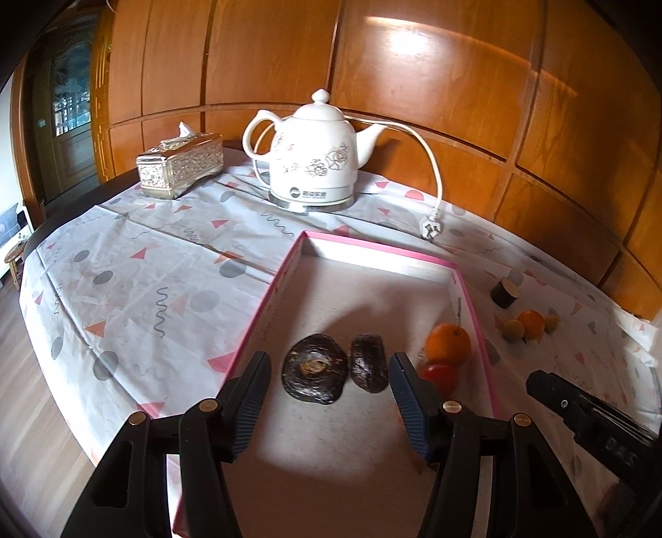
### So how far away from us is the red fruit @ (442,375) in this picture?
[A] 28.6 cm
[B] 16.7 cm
B

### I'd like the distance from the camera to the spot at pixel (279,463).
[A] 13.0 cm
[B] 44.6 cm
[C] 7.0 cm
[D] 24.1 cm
A

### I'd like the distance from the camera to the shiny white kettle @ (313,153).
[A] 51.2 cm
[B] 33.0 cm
B

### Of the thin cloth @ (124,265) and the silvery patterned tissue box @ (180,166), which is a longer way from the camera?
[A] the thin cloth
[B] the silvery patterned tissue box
B

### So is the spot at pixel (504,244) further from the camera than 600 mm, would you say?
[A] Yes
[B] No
B

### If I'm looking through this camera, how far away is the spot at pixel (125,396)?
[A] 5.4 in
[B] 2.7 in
A

